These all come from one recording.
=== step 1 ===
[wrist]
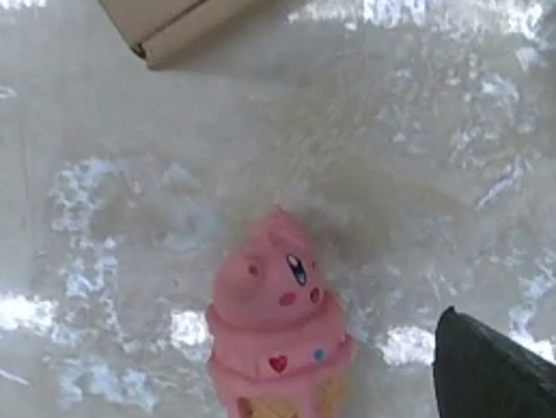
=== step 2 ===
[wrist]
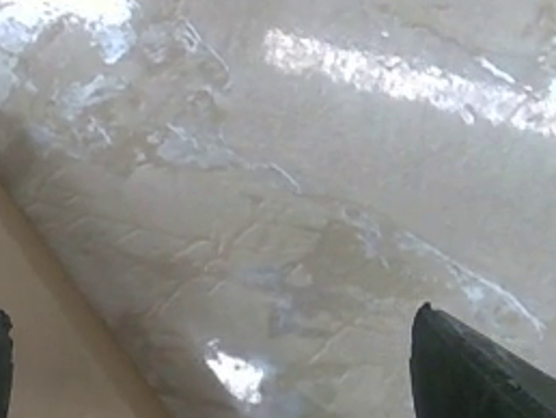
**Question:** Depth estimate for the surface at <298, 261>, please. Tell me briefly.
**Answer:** I'd say 25.7 cm.

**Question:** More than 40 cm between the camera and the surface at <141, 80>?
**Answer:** nope

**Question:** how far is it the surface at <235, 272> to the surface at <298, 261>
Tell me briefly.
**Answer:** Best guess: 1.9 cm.

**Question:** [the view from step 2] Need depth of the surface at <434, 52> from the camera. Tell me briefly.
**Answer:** It's about 25.3 cm away.

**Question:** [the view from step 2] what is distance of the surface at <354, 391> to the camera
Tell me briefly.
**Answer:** Roughly 25.7 cm from the viewpoint.

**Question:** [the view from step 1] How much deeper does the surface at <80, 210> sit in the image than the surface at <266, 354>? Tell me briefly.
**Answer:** About 3.3 cm further away.

